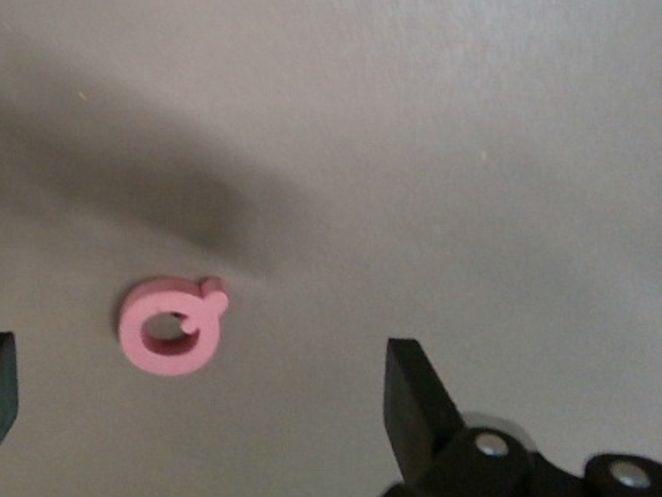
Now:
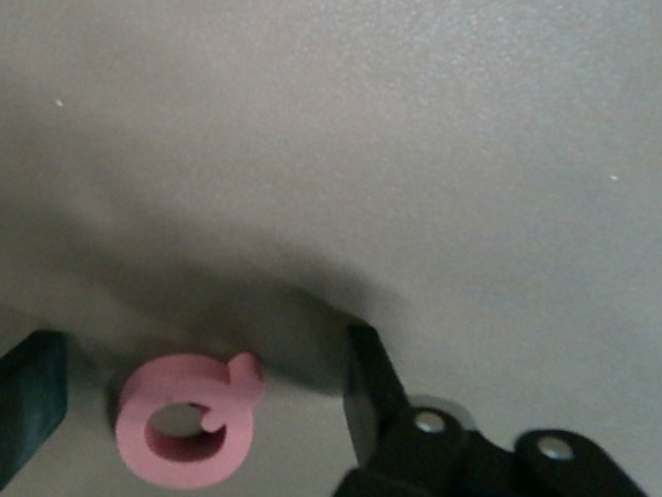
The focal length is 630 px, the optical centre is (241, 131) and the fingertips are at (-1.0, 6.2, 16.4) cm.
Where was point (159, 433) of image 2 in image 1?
[148, 335]
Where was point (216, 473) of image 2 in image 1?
[195, 362]
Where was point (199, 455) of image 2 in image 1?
[181, 350]
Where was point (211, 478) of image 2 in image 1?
[191, 366]
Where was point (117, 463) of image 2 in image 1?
[119, 354]
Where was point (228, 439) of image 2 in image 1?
[203, 338]
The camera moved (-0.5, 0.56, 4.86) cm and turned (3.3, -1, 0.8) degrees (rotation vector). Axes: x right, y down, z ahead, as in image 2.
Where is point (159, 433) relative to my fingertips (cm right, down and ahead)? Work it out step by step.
Match in image 1: (148, 335)
Lens distortion: small
Without the rotation = (148, 335) rotated by (-3.3, 1, -0.8) degrees = (161, 377)
Disparity in y = 377 - 433 = -56 px
Pixels from centre = 377 - 131 = 246 px
Depth = (focal length * move down - pixels from centre * move ahead) / disparity = (630 * 0.56 - 246 * 4.86) / (-56) = (352.8 - 1195.56) / (-56) = -842.76 / (-56) = 15.0 cm
Right of the camera = (x - centre x) * depth / focal length = (159 - 241) * 15.0 / 630 = -2.0 cm
Down from the camera = (y - centre y) * depth / focal length = (433 - 131) * 15.0 / 630 = 7.2 cm
Offset = (right, down, depth) - fingertips = (-2.0, 7.2, 15.0) - (-1.0, 6.2, 16.4) = (-1.0, 1.0, -1.4) cm
Between the fingers? yes
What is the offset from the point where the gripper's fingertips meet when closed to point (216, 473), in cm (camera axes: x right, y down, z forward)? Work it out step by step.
Match in image 1: (195, 362)
Lens distortion: small
Without the rotation = (195, 362) rotated by (-3.3, 1, -0.8) degrees = (209, 404)
Disparity in y = 404 - 473 = -69 px
Pixels from centre = 404 - 131 = 273 px
Depth = (focal length * move down - pixels from centre * move ahead) / disparity = (630 * 0.56 - 273 * 4.86) / (-69) = (352.8 - 1326.78) / (-69) = -973.98 / (-69) = 14.1 cm
Right of the camera = (x - centre x) * depth / focal length = (216 - 241) * 14.1 / 630 = -0.6 cm
Down from the camera = (y - centre y) * depth / focal length = (473 - 131) * 14.1 / 630 = 7.7 cm
Offset = (right, down, depth) - fingertips = (-0.6, 7.7, 14.1) - (-1.0, 6.2, 16.4) = (0.4, 1.5, -2.3) cm
Between the fingers? maybe
